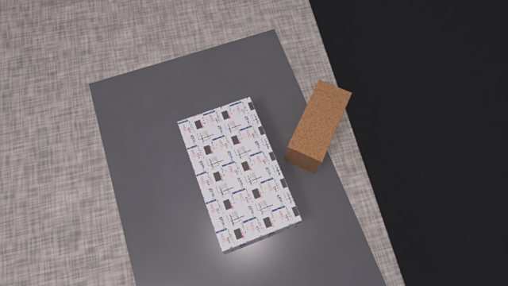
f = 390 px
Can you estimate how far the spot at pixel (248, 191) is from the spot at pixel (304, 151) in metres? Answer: 0.115
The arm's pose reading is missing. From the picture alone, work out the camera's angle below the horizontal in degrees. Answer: 70
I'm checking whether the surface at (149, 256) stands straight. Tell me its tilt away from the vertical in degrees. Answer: 90
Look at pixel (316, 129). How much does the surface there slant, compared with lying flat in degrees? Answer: 0
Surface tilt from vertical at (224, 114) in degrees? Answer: 90
